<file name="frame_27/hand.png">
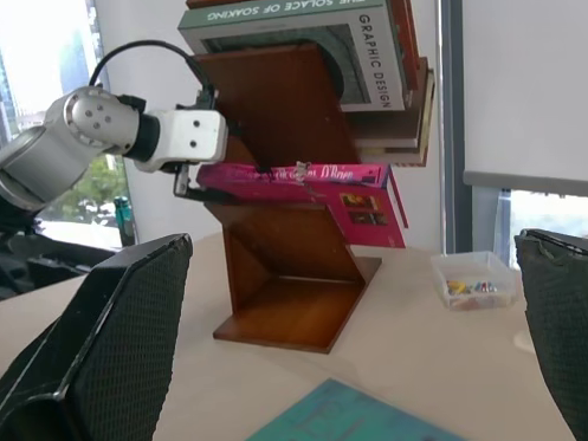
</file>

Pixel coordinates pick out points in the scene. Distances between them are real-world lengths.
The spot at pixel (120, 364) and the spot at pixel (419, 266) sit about 69.9 cm from each other.
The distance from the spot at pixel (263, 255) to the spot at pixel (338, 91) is 26.9 cm.
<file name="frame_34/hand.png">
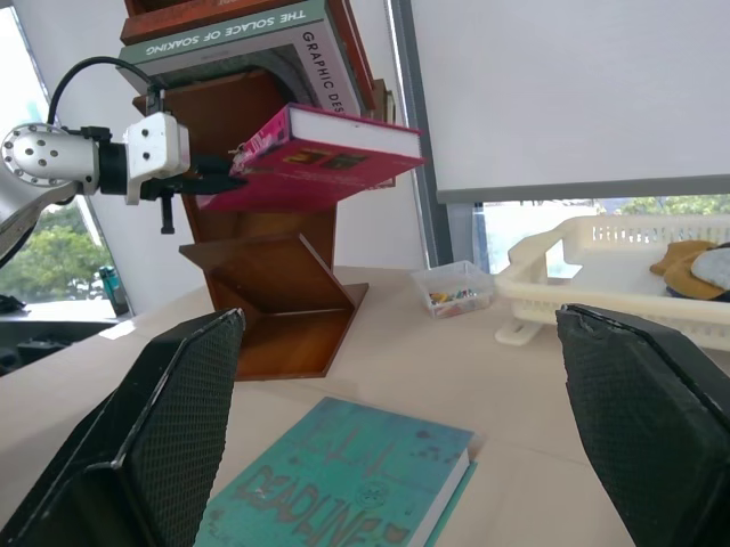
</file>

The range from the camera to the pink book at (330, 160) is 40.0 cm.
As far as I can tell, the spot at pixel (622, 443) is 7.5 cm from the camera.
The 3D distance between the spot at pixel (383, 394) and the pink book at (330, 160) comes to 24.9 cm.
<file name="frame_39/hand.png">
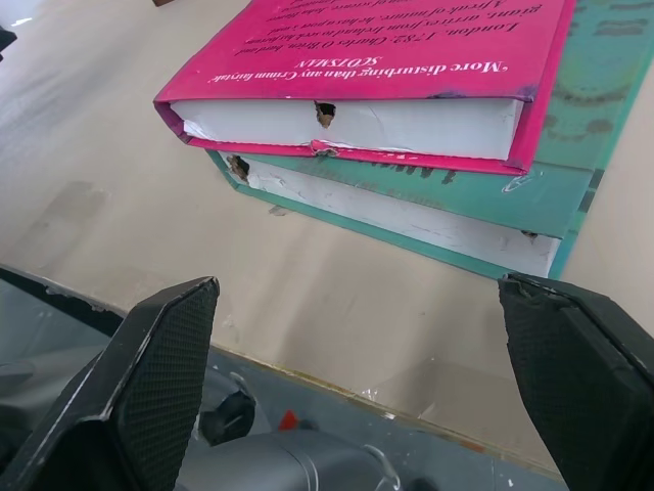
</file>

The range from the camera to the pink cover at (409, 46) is 13.8 cm.
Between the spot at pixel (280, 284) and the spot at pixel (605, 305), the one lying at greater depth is the spot at pixel (280, 284).
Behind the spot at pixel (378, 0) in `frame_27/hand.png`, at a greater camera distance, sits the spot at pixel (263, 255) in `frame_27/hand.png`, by 27.1 cm.
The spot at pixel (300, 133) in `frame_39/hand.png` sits 15.8 cm from the camera.
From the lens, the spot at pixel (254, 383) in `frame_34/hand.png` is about 55.8 cm away.
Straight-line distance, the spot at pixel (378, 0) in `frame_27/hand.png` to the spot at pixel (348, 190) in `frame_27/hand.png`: 19.1 cm.
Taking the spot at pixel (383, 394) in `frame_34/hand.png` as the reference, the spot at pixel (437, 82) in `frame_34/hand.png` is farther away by 41.5 cm.
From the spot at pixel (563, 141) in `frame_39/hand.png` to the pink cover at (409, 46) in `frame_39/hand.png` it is 6.0 cm.
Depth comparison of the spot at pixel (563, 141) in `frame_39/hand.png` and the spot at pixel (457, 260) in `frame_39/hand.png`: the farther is the spot at pixel (457, 260) in `frame_39/hand.png`.
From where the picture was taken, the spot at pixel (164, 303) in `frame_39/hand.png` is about 7.7 cm away.
